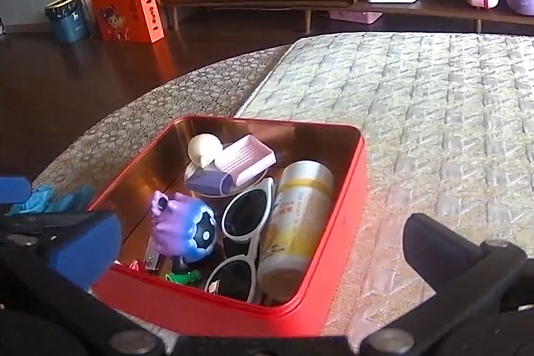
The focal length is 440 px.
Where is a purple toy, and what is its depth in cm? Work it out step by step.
Pixel: (183, 221)
Edges: (180, 257), (186, 194)
Apparent span = √((186 − 180)² + (257 − 194)²) = 63 px
Actual span ≈ 4.6 cm
Distance from the camera = focal length × actual span ÷ apparent span = 440 × 4.6 ÷ 63 = 32.1 cm
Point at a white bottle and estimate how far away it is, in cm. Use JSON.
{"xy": [300, 212], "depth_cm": 28.8}
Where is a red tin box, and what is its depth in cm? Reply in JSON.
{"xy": [190, 310], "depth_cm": 24.3}
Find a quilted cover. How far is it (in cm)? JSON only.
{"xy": [531, 141], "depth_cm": 37.5}
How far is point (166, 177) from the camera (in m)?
0.41
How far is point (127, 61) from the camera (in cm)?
220.3
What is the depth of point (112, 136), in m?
0.55
